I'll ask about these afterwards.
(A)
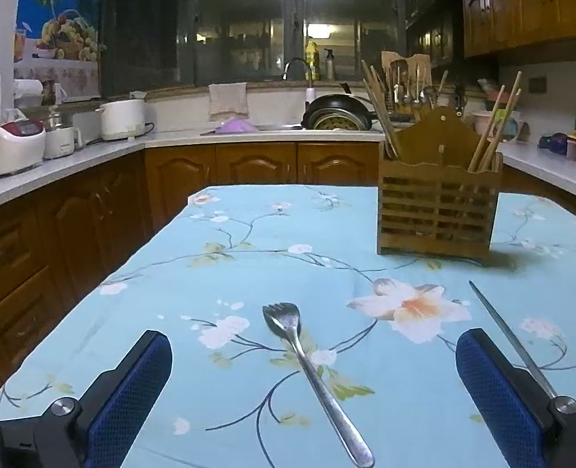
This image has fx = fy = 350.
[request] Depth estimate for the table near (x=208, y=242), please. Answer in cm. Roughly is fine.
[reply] roughly 46 centimeters
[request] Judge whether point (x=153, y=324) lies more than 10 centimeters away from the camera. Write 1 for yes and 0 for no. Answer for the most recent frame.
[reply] 1
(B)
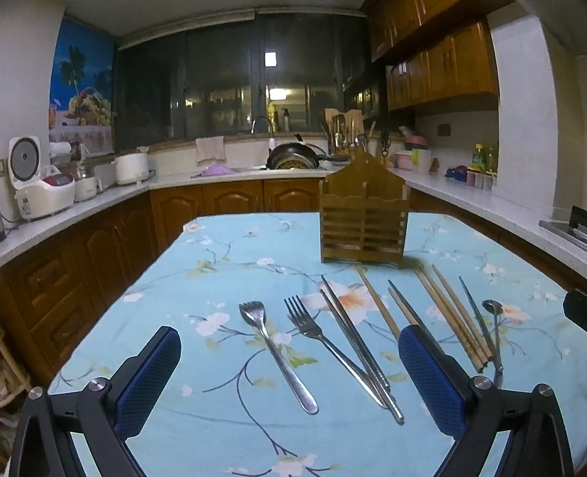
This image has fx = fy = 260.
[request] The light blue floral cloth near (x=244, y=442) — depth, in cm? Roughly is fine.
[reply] roughly 15 centimeters
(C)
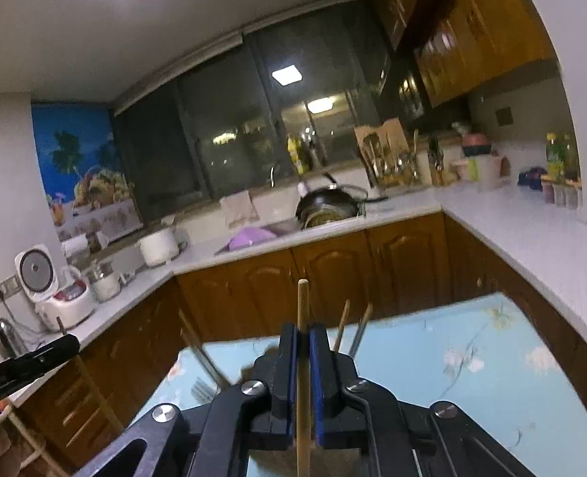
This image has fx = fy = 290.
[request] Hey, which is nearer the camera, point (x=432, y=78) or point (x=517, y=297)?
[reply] point (x=517, y=297)
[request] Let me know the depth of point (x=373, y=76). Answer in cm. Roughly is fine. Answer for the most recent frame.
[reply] roughly 176 centimeters
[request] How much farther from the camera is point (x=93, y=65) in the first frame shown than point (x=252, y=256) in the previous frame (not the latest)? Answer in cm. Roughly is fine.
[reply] 138 centimeters
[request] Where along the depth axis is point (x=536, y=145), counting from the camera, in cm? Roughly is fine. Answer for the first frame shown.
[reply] roughly 145 centimeters
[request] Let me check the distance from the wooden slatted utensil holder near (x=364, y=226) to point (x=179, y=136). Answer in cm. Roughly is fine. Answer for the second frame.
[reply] roughly 208 centimeters
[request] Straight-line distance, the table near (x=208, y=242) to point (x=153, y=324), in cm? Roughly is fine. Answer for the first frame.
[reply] roughly 19 centimeters
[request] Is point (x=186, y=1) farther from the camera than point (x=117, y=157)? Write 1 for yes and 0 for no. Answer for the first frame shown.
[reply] 1
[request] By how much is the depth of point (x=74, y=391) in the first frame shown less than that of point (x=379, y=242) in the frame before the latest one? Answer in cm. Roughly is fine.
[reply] 22 centimeters
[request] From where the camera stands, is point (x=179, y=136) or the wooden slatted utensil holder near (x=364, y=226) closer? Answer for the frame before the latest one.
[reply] the wooden slatted utensil holder near (x=364, y=226)
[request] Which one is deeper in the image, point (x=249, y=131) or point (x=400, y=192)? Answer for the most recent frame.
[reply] point (x=249, y=131)
